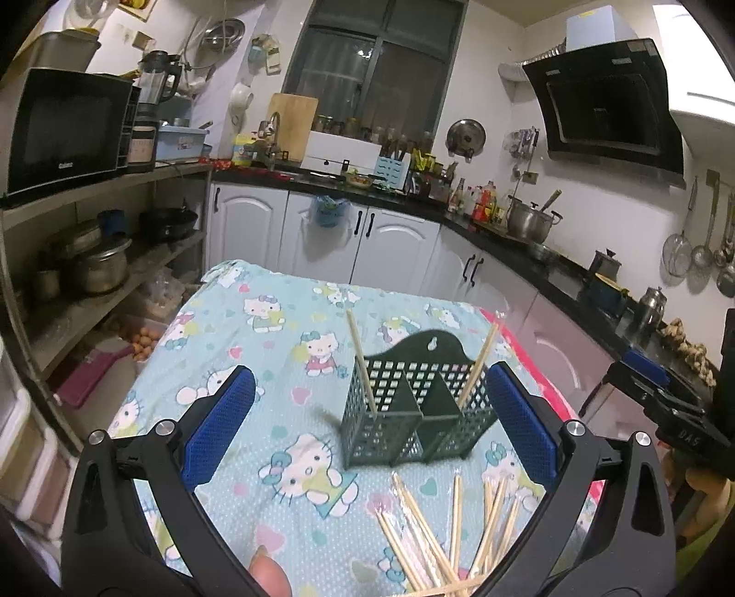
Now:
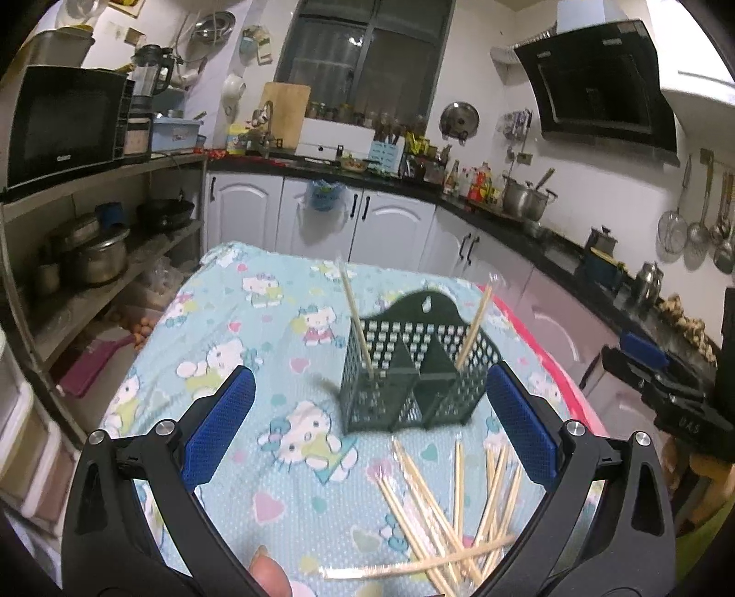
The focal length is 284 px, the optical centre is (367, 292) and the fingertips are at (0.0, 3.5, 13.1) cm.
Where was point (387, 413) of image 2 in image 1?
[388, 450]
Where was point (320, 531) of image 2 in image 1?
[320, 563]
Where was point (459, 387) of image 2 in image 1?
[461, 425]
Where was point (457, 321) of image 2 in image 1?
[462, 359]
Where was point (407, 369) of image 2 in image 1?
[410, 412]
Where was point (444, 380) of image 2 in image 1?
[447, 419]
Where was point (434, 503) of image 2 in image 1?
[431, 537]
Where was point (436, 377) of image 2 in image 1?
[439, 418]
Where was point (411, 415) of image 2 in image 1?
[412, 450]
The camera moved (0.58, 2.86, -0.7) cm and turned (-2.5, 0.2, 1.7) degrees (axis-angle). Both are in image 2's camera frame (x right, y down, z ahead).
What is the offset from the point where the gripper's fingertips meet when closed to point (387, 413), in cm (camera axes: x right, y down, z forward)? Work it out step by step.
In image 1: (388, 450)
Lens distortion: too large to triangulate
Estimated depth ~ 30.2 cm
Right of the camera ~ 2.3 cm
Down from the camera ~ 13.7 cm
Offset = (right, down, depth) - fingertips = (2.3, 13.7, 30.2) - (0.0, 3.5, 13.1) = (2.3, 10.2, 17.1) cm
Between the fingers? no
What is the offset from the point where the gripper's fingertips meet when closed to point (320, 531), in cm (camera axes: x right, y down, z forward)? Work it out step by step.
In image 1: (320, 563)
Lens distortion: too large to triangulate
Estimated depth ~ 18.9 cm
Right of the camera ~ -4.2 cm
Down from the camera ~ 22.0 cm
Offset = (right, down, depth) - fingertips = (-4.2, 22.0, 18.9) - (0.0, 3.5, 13.1) = (-4.2, 18.5, 5.8) cm
Between the fingers? no
